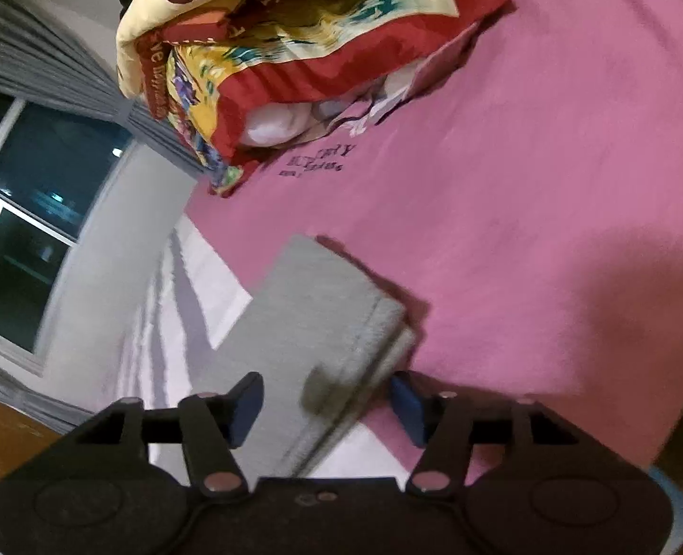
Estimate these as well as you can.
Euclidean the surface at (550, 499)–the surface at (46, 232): 237.2 centimetres
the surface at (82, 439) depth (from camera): 6.0 centimetres
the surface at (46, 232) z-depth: 155.2 centimetres
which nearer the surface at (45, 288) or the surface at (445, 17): The surface at (445, 17)
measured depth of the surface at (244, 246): 39.4 centimetres
